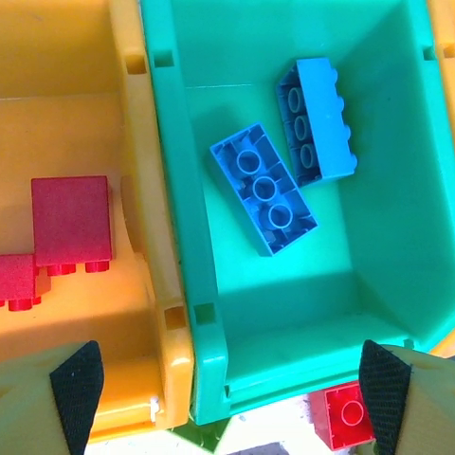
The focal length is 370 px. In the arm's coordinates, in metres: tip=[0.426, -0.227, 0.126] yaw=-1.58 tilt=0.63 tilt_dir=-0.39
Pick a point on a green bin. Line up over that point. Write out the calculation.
Green bin: at (245, 294)
Going straight down, the gripper lands at: (207, 339)
Offset right in the picture ≈ 0.036 m
Offset up in the picture ≈ 0.009 m
Picture right, in the arm's axes = (cos(yaw), sin(yaw)) = (cos(-1.58), sin(-1.58)) = (-0.009, -1.000)
Picture up, in the arm's axes = (-sin(yaw), cos(yaw)) = (1.000, -0.009)
Move = offset right × picture right + offset up × picture up = 0.036 × (-0.009, -1.000) + 0.009 × (1.000, -0.009) = (0.009, -0.036) m
Target = tip + move = (0.426, -0.227) + (0.009, -0.036) = (0.435, -0.263) m
Distance to move = √(0.009² + (-0.036)²) = 0.037 m
Lined up before the move (within 0.02 m)? 0.037 ≥ 0.02, so no
